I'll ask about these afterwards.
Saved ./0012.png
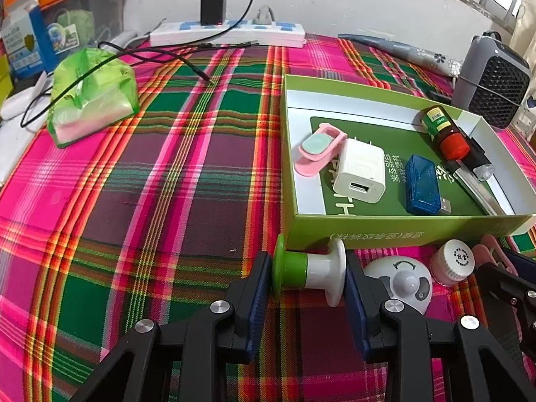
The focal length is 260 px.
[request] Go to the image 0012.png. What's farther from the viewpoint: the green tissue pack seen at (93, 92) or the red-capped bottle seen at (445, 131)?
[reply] The red-capped bottle is further.
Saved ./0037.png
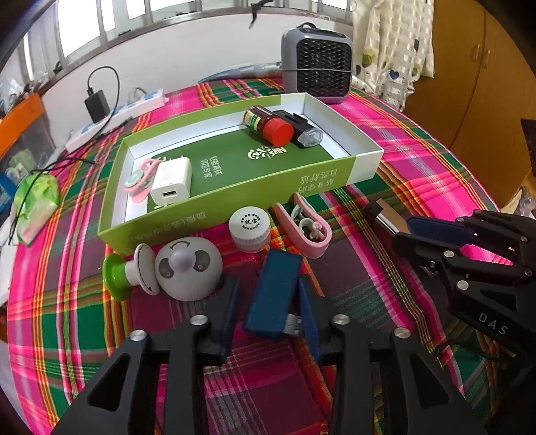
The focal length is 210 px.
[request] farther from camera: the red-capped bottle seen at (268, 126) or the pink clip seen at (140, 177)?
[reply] The red-capped bottle is more distant.
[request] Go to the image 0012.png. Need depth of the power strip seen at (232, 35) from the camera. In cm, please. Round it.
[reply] Around 33 cm.
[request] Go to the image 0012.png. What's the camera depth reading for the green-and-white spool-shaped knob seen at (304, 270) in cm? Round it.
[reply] Approximately 11 cm.
